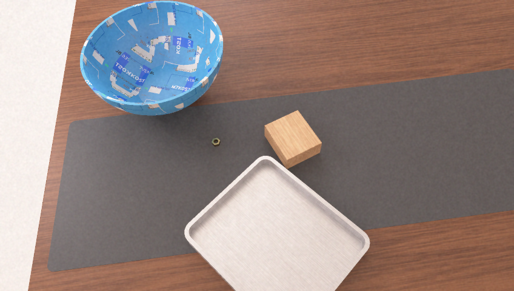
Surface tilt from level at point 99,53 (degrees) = 68
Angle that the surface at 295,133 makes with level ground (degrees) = 0
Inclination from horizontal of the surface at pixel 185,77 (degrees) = 0
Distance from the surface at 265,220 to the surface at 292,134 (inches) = 4.4
